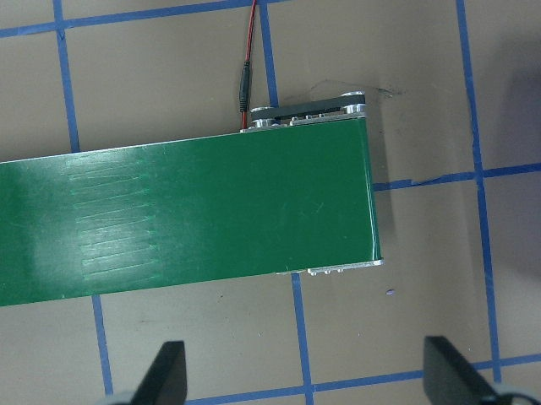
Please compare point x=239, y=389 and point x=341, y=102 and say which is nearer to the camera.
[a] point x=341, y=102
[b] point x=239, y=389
a
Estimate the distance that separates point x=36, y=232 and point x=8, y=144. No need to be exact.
5 in
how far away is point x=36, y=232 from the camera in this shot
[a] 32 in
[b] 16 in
b
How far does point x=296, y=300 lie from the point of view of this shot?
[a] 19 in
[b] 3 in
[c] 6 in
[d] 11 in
a
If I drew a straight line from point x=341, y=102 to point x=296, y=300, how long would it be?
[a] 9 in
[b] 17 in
a
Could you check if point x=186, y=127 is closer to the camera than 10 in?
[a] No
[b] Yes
a
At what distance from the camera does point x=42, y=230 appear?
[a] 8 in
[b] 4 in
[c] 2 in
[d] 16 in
d
